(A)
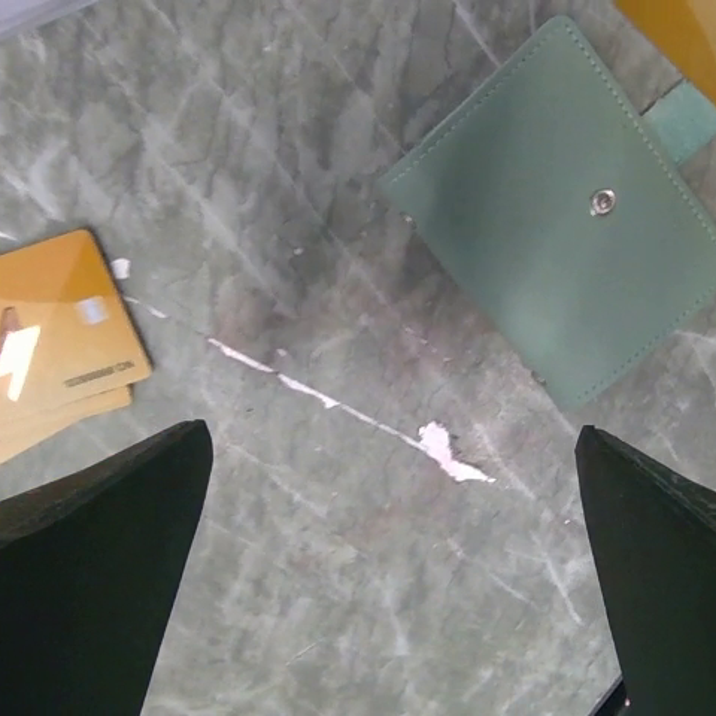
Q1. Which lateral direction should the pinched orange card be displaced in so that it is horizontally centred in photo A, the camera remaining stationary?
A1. left

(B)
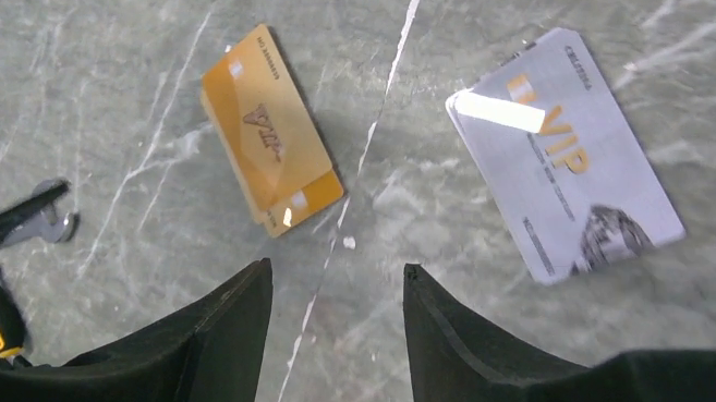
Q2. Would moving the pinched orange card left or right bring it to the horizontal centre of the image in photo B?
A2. right

